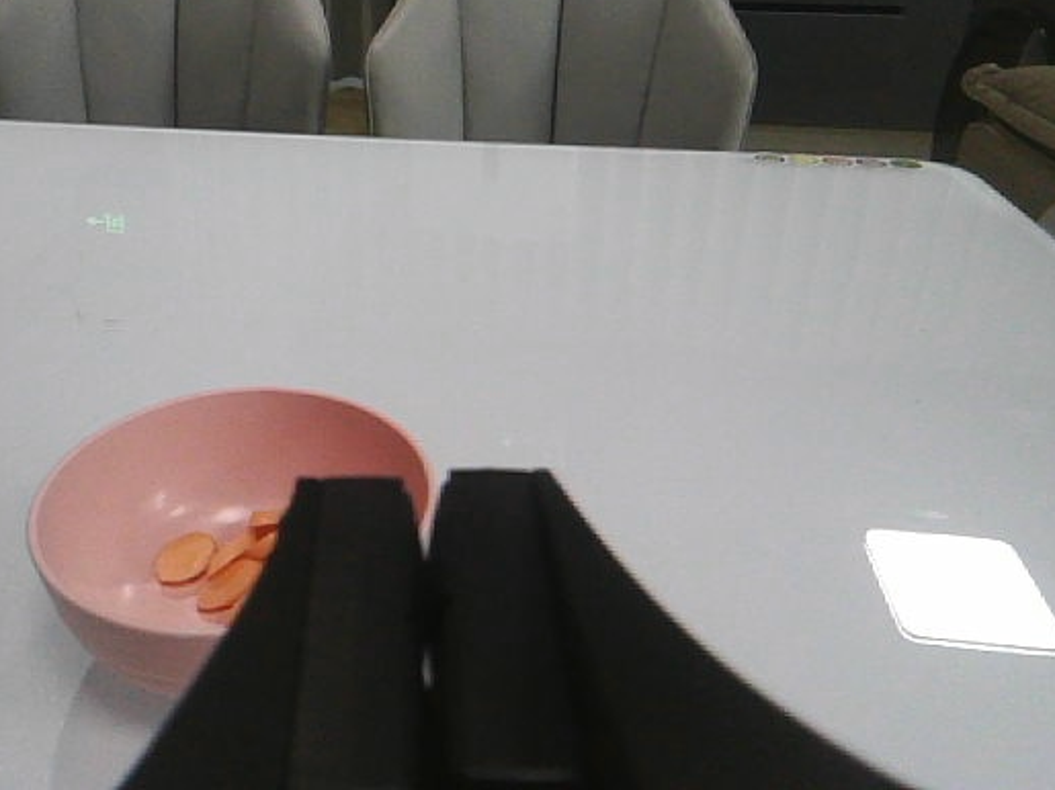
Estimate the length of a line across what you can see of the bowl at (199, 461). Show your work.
Physical size ≈ 13.2 cm
Edge pixels: (60, 615), (364, 407)
Size in the image = sqrt((364 - 60)^2 + (615 - 407)^2) = 368 px
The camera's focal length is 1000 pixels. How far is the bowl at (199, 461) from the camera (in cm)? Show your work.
Depth = focal length * physical size / size in the image = 1000 * 13.2 / 368 = 35.9 cm
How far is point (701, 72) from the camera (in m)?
1.13
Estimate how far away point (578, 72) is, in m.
1.23
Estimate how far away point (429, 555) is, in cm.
10.7
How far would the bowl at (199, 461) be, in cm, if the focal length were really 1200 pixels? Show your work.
Depth = focal length * physical size / size in the image = 1200 * 13.2 / 368 = 43.0 cm
